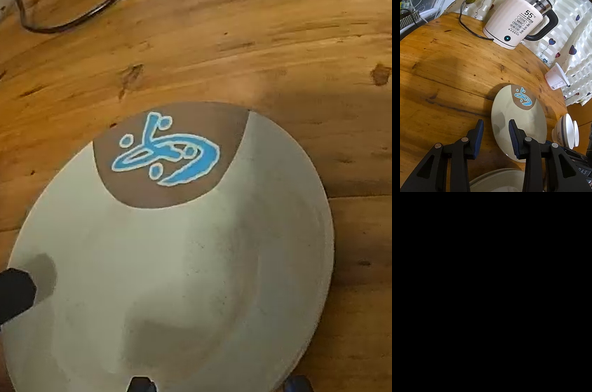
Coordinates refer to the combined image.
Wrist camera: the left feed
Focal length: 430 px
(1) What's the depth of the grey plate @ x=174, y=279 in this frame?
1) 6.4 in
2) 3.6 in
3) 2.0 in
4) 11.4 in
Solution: 1
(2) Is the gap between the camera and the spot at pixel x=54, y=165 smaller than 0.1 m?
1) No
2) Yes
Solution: 1
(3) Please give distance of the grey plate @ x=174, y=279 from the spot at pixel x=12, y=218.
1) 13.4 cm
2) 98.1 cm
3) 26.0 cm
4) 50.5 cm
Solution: 1
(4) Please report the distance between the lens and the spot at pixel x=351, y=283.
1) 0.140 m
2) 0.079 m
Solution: 1
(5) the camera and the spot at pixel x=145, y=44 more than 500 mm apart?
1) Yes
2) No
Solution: 2
